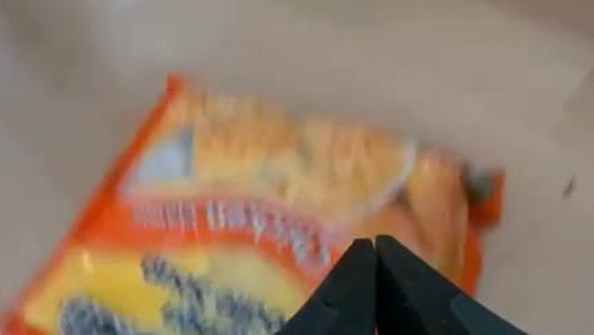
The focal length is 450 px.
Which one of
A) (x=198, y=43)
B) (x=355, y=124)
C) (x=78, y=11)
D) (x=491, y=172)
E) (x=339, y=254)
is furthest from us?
(x=78, y=11)

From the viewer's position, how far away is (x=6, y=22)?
31.1cm

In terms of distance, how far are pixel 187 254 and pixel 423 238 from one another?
7.5 centimetres

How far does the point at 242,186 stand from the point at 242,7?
135 millimetres

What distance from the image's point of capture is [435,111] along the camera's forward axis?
181 millimetres

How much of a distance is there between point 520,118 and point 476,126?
1.7cm

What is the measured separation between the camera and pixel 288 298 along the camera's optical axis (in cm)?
13.0

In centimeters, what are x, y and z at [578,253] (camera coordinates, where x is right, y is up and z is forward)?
(9.2, -2.8, 13.8)

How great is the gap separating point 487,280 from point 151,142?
0.133 m

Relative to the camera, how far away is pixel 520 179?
156 millimetres

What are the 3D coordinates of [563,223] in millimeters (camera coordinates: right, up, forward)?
(91, -19, 144)

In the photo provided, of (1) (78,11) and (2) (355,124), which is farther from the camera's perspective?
(1) (78,11)

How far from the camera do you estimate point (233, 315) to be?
0.432ft

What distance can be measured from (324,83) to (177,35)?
0.321 feet

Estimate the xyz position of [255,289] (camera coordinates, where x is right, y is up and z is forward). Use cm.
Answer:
(-1.2, -3.7, 13.4)

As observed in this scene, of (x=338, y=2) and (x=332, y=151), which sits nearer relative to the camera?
(x=332, y=151)

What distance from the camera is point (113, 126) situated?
23.3 cm

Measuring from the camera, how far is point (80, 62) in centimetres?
26.7

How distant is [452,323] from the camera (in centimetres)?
6.2

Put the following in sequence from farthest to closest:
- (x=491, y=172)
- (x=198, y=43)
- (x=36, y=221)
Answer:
(x=198, y=43), (x=36, y=221), (x=491, y=172)

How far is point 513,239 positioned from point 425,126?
57 mm

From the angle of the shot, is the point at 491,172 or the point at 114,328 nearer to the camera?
the point at 114,328

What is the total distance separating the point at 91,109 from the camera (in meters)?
0.244
